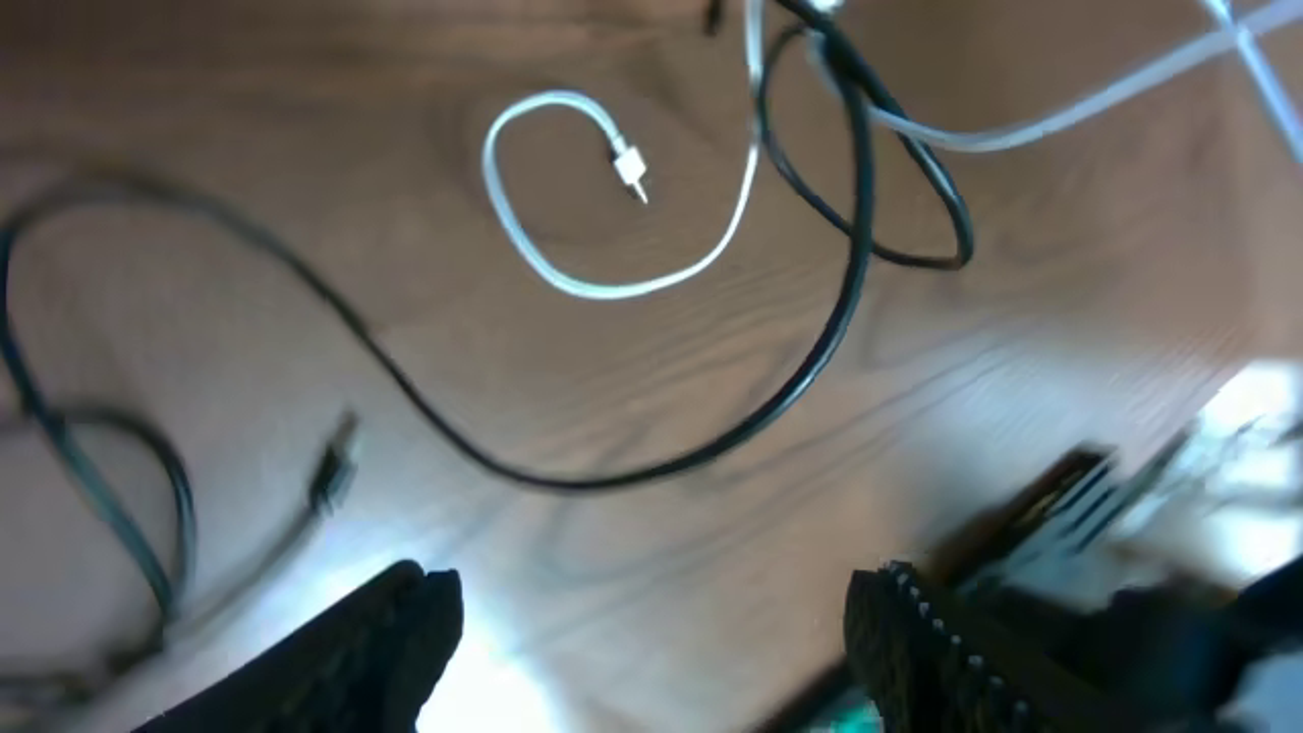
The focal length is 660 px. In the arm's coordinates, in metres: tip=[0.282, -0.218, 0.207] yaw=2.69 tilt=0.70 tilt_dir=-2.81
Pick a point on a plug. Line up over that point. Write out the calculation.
Plug: pixel (632, 165)
Spot straight below the gripper: (392, 448)
Gap right in the picture ~ 0.110 m
Gap up in the picture ~ 0.137 m
Picture right, in the arm's axes = (cos(yaw), sin(yaw)) = (cos(2.69), sin(2.69)) = (-0.900, 0.436)
Picture up, in the arm's axes = (-sin(yaw), cos(yaw)) = (-0.436, -0.900)
Move = gap right * picture right + gap up * picture up = 0.110 * (-0.900, 0.436) + 0.137 * (-0.436, -0.900) = (-0.159, -0.075) m
New position = tip + move = (0.282, -0.218) + (-0.159, -0.075) = (0.123, -0.293) m
Distance to move = sqrt((-0.159)**2 + (-0.075)**2) = 0.176 m
Already lined up (within 0.02 m)? 0.176 >= 0.02, so no
